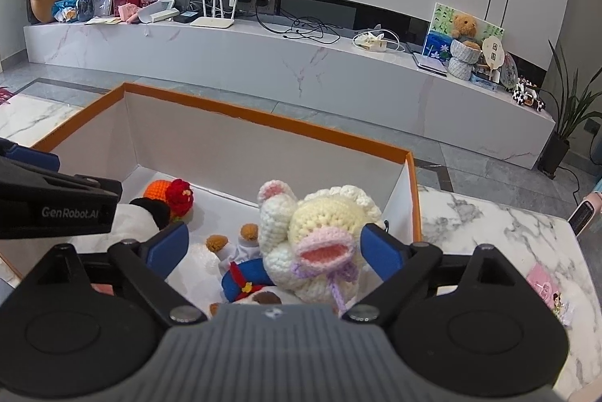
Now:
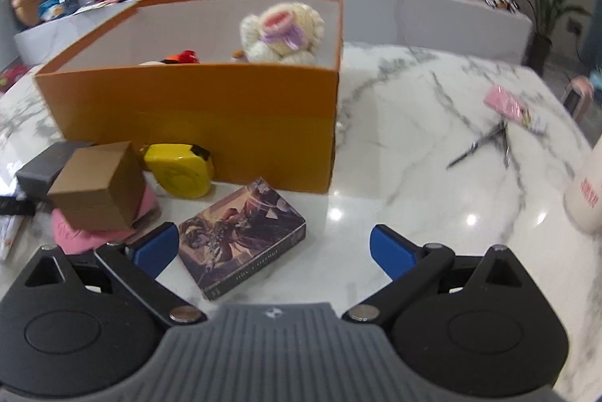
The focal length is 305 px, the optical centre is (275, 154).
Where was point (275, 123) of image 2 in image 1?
out of view
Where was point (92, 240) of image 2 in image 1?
out of view
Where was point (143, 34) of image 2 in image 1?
[129, 128]
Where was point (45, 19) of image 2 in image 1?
[57, 19]
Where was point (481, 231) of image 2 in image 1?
out of view
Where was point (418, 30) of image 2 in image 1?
[439, 118]
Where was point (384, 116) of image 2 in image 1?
hidden
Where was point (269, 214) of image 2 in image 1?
out of view
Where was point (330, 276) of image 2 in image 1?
out of view
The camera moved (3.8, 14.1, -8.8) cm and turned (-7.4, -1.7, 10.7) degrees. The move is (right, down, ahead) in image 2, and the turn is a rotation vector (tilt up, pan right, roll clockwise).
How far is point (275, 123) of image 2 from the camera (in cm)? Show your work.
In image 1: out of view, so can't triangulate
Estimated depth ~ 20.9 cm
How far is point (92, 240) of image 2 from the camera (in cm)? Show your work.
In image 1: out of view, so can't triangulate
Estimated depth ~ 20.7 cm
